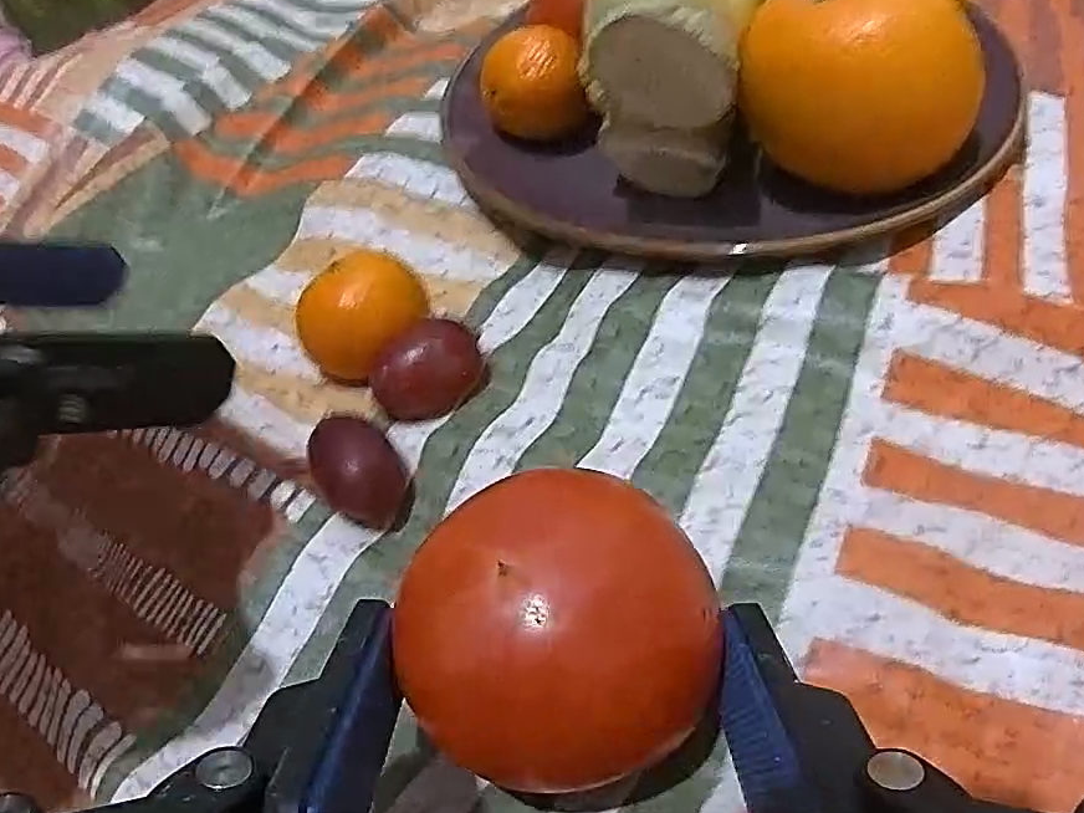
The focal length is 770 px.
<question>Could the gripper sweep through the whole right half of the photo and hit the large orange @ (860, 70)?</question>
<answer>yes</answer>
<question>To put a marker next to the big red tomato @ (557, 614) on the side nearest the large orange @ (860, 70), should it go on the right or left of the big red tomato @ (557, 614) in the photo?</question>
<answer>right</answer>
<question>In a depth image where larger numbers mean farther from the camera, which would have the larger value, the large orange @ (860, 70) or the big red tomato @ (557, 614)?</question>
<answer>the large orange</answer>
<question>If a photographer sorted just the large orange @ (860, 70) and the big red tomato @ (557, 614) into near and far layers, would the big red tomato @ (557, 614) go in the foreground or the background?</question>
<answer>the foreground</answer>
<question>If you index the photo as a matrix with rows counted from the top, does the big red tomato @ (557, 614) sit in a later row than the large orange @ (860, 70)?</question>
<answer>yes</answer>
